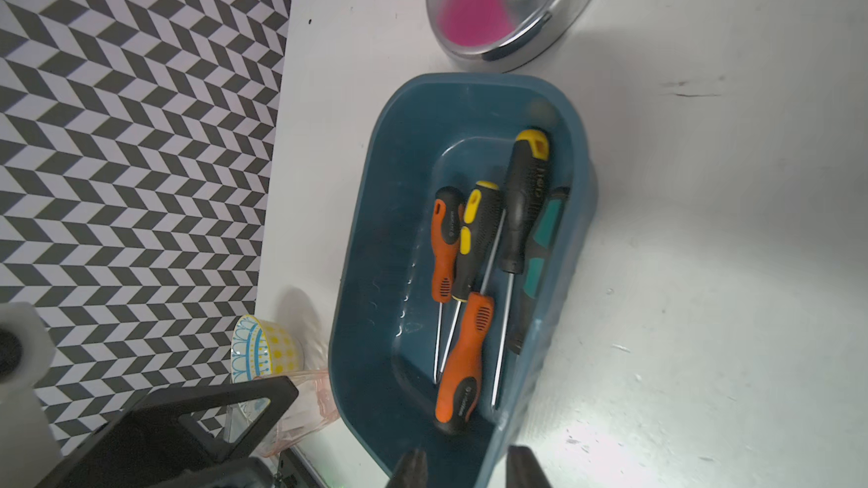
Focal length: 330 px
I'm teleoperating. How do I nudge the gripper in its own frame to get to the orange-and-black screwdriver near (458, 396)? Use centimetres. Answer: 0.5 cm right, 9.5 cm down, 11.4 cm forward.
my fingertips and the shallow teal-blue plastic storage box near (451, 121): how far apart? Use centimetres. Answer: 21.5 cm.
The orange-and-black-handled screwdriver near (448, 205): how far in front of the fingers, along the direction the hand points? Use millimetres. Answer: 179 mm.
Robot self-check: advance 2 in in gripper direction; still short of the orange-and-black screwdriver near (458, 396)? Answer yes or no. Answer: Yes.
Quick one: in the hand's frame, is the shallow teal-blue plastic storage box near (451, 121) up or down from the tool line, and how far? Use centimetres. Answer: 7.0 cm up.
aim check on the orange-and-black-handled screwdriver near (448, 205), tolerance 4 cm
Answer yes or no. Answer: Yes.
